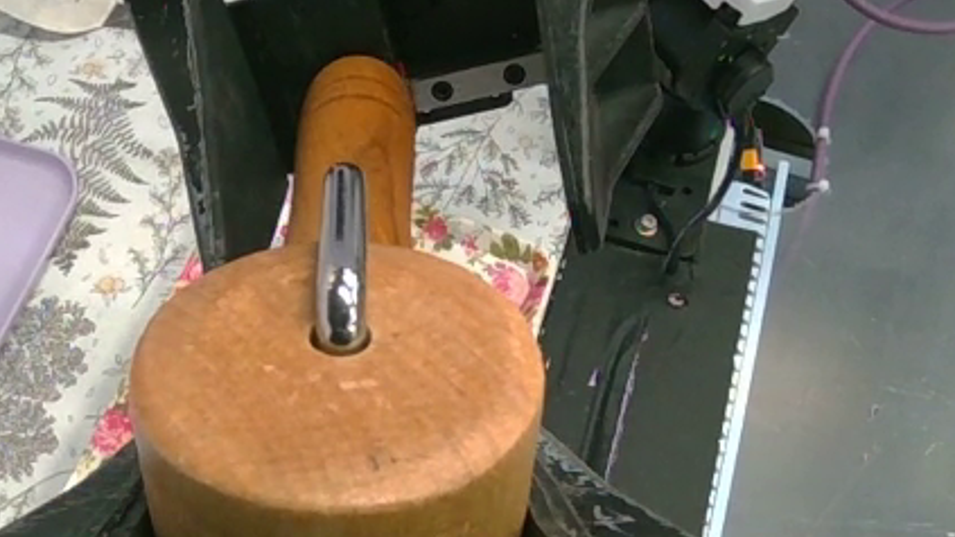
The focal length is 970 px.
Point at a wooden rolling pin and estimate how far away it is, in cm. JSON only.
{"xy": [335, 456], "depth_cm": 8.1}
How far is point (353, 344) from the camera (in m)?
0.090
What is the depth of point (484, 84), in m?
0.265
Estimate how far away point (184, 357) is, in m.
0.090
